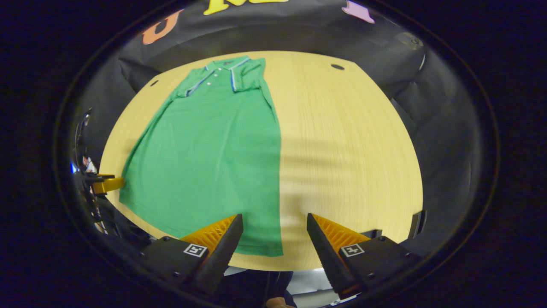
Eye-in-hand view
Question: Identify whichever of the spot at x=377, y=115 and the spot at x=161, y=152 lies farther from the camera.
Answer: the spot at x=377, y=115

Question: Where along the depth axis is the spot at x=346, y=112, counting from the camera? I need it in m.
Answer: 0.255 metres

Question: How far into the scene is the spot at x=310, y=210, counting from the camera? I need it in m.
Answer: 0.177 metres

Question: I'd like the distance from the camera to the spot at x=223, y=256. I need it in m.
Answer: 0.072 metres

